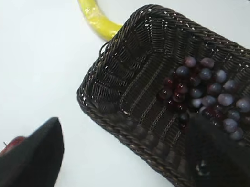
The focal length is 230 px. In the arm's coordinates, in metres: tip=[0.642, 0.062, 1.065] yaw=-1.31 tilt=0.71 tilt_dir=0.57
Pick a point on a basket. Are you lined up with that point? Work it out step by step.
Basket: pixel (116, 109)
Spot straight below the gripper: (163, 140)
Offset right in the image ≈ -0.076 m
Offset up in the image ≈ 0.051 m
Image right, in the arm's axes = (cos(yaw), sin(yaw)) = (cos(-1.31), sin(-1.31)) = (0.258, -0.966)
Image up, in the arm's axes = (-sin(yaw), cos(yaw)) = (0.966, 0.258)
Move = offset right × image right + offset up × image up = -0.076 × (0.258, -0.966) + 0.051 × (0.966, 0.258) = (0.030, 0.087) m
Target = tip + move = (0.642, 0.062) + (0.030, 0.087) = (0.672, 0.149) m
Distance to move = √(0.030² + 0.087²) = 0.092 m
Lined up (within 0.02 m)? 0.092 ≥ 0.02, so no
